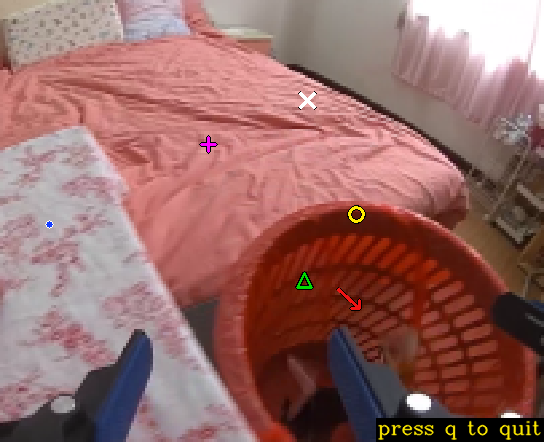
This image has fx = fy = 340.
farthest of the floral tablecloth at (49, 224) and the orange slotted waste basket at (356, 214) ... The orange slotted waste basket.
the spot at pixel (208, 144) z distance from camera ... 0.863 m.
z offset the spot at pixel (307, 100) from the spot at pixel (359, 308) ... 0.818 m.
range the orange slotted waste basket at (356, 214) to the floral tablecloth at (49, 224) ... 0.275 m.
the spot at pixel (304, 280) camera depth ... 0.351 m.
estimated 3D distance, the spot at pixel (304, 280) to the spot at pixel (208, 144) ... 0.606 m.
